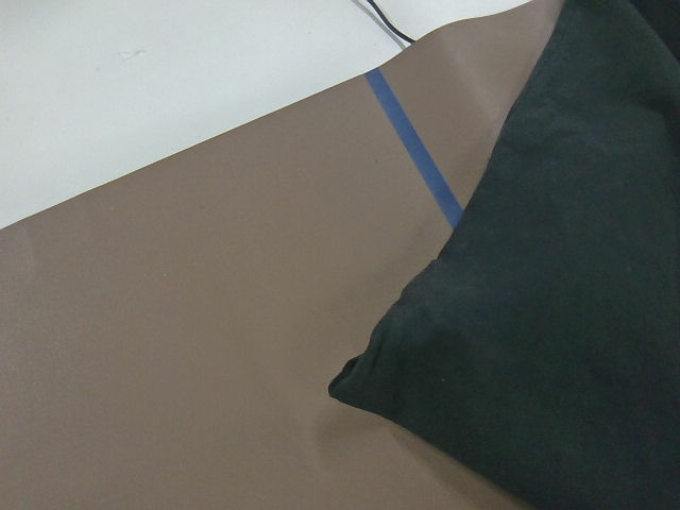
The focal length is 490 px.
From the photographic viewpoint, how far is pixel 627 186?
0.887 feet

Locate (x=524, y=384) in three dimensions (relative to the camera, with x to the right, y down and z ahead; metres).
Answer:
(0.088, 0.061, 0.238)

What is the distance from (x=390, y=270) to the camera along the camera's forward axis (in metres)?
0.271

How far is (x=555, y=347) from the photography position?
24.3cm

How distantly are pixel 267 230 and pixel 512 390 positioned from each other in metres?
0.155

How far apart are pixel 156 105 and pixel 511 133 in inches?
12.11

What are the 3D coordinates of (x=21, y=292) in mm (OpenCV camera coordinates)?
(-185, 20, 286)

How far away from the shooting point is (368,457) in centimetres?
24.3

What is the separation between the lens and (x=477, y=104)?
29.9 centimetres

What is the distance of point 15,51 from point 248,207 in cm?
35.8

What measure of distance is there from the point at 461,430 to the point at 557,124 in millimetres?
181

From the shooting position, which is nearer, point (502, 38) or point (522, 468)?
point (522, 468)

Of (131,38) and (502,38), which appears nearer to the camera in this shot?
(502,38)

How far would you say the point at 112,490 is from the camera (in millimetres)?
248

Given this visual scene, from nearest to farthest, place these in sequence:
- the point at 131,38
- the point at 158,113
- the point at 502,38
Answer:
the point at 502,38 → the point at 158,113 → the point at 131,38

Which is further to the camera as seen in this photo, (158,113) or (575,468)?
(158,113)

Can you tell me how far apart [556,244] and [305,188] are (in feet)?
0.465

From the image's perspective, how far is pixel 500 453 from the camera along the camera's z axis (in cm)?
23.1

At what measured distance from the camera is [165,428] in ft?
0.838

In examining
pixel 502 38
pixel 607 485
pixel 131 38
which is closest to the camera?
pixel 607 485

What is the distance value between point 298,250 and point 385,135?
88 mm

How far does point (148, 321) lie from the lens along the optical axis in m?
0.274

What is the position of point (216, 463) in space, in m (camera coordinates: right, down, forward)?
(-0.062, 0.103, 0.248)
